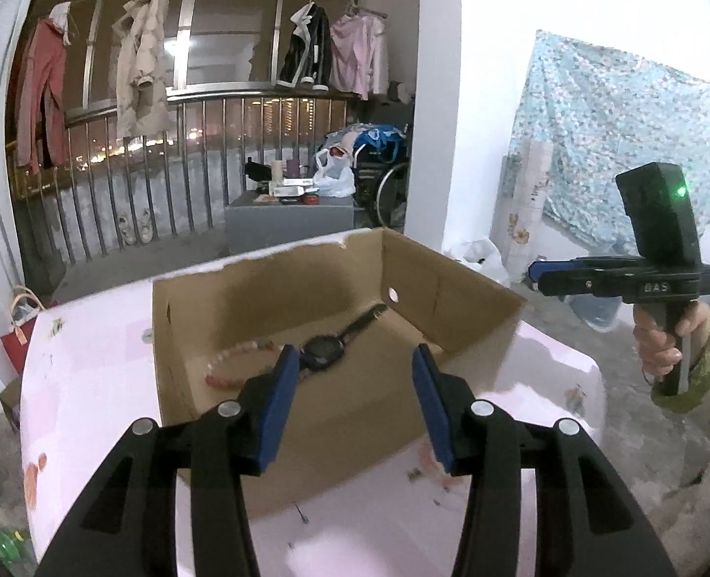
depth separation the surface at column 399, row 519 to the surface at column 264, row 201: 40.6 inches
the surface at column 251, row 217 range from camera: 46.1 inches
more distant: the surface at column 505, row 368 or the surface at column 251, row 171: The surface at column 251, row 171
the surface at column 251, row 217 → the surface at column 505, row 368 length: 43.9 inches
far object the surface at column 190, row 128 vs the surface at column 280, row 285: The surface at column 190, row 128
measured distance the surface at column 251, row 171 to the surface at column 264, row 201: 23.9 inches
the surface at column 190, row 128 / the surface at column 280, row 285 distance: 80.8 inches
